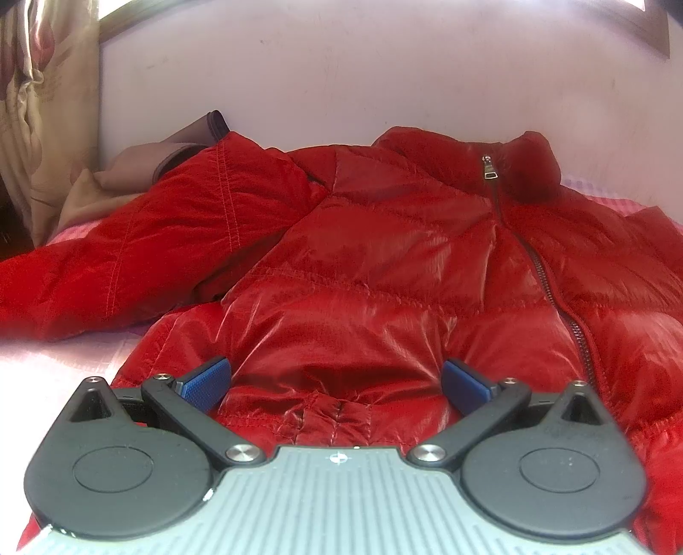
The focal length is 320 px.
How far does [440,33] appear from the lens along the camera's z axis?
1.061 ft

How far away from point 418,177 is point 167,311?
9.52 inches

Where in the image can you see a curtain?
[39,107]

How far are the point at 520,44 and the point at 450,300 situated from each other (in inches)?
16.73

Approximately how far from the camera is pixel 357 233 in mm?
219

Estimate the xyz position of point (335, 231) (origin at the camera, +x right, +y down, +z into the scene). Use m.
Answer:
(-0.003, -0.037, 0.218)

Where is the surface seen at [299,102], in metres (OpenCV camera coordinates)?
(-0.061, -0.278, 0.424)

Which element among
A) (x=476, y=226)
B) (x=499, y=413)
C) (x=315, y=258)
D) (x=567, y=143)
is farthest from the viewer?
(x=567, y=143)

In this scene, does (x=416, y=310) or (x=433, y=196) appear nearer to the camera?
(x=416, y=310)

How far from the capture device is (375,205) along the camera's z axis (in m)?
0.255

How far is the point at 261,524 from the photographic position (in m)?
0.039

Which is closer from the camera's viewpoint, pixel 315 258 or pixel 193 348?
pixel 193 348

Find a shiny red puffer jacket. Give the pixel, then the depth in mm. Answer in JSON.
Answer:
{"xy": [384, 265], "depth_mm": 200}

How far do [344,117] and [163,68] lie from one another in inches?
13.78

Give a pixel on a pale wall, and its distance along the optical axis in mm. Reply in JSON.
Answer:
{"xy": [342, 73], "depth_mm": 387}

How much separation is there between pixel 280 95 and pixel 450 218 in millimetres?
344

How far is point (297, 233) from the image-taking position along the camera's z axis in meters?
0.214

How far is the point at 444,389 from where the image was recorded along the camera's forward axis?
0.130 metres

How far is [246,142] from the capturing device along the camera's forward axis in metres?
0.253

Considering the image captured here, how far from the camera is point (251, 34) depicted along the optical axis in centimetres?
36.1
